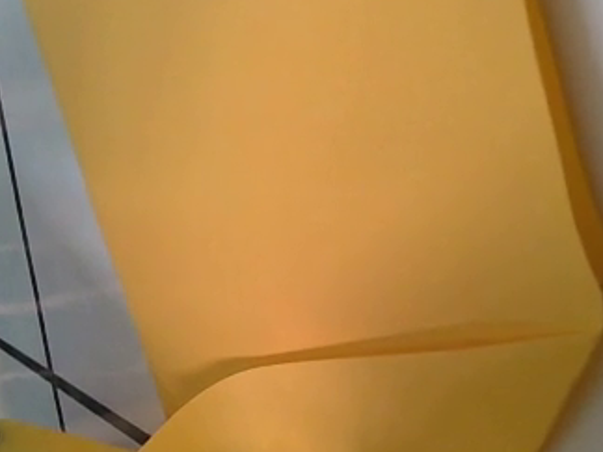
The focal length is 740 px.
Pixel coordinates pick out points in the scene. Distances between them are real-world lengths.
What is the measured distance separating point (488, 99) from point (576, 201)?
0.012 metres

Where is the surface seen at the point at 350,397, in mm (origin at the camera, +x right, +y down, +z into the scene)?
(6, 20, 84)

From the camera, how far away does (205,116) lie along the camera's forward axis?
9.8cm

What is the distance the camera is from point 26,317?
196 millimetres

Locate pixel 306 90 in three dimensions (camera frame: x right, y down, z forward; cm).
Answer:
(0.1, -1.4, 8.2)

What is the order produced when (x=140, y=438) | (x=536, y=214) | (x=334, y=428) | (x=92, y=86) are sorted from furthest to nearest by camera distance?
(x=140, y=438) > (x=92, y=86) > (x=334, y=428) > (x=536, y=214)

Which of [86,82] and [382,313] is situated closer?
[382,313]

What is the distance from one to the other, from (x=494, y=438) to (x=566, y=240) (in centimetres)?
2.2

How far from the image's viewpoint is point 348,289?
8.3 cm

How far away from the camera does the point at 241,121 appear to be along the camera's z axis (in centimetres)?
9.3

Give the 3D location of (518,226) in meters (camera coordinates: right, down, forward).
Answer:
(0.019, 0.000, 0.063)

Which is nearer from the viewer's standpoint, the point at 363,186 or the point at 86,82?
the point at 363,186

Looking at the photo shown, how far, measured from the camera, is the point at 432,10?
0.218ft

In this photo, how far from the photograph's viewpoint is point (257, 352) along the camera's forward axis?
101 millimetres

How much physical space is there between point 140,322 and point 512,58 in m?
0.088

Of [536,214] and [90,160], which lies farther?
[90,160]

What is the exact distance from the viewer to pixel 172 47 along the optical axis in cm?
10.1

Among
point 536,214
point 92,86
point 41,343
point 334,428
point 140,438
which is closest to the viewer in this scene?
point 536,214

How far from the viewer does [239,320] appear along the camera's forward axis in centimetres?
10.3

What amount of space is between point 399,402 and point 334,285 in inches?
0.61

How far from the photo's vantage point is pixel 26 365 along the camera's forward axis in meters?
0.206

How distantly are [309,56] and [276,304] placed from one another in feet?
0.104
